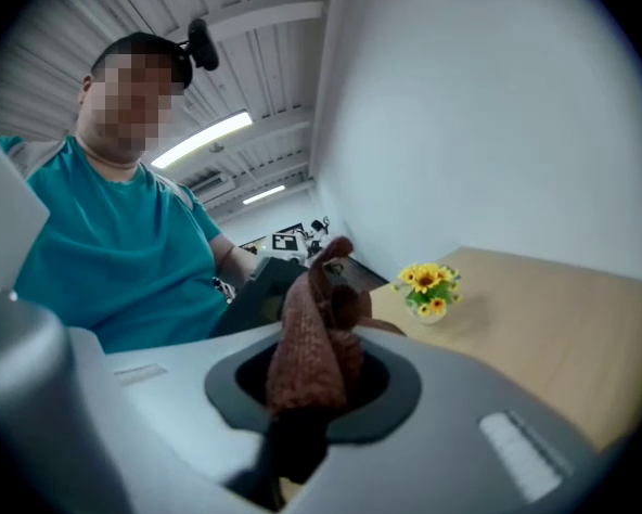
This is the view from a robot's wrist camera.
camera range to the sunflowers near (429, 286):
36.5cm
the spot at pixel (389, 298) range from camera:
62.0cm
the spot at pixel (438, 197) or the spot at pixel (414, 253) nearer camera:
the spot at pixel (438, 197)
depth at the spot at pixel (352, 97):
102.0cm
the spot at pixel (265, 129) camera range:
190.3cm
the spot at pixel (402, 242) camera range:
141.7cm
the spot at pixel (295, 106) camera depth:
183.0cm
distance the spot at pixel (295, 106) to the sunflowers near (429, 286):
277.2cm
